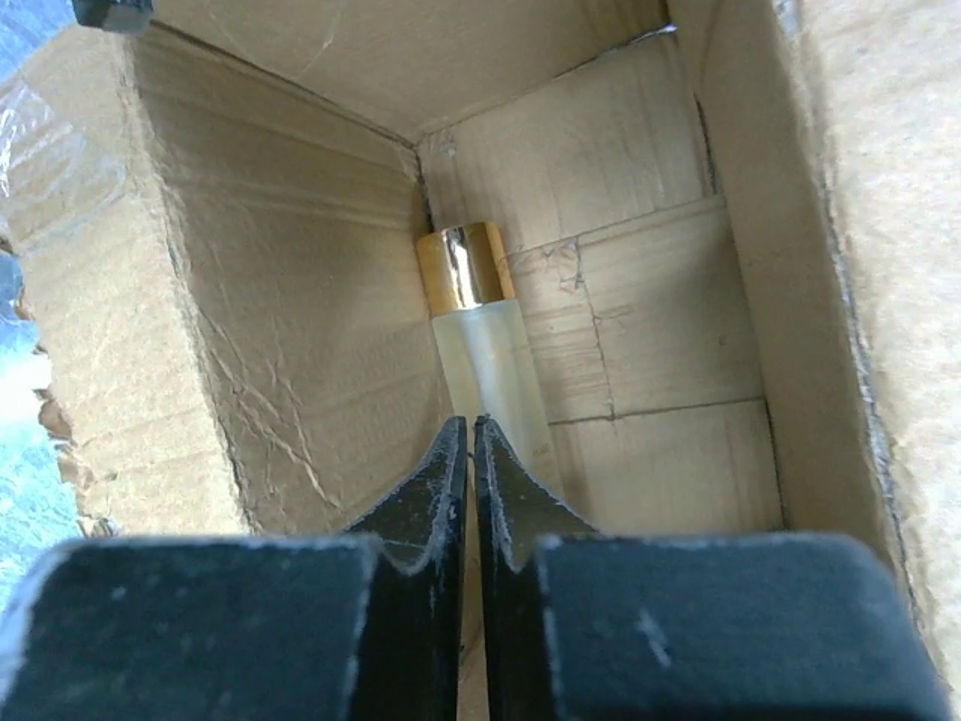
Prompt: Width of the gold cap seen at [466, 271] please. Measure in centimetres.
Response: about 4.1 centimetres

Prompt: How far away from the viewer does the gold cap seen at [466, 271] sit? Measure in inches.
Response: about 10.7 inches

